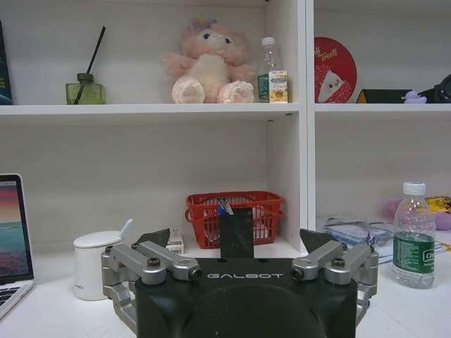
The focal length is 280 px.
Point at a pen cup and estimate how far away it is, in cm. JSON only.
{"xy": [237, 232], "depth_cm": 57.3}
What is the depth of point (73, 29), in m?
0.75
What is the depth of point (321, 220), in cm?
81.0
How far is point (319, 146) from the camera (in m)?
0.89
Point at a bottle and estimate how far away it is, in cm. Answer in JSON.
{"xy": [413, 239], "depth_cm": 45.9}
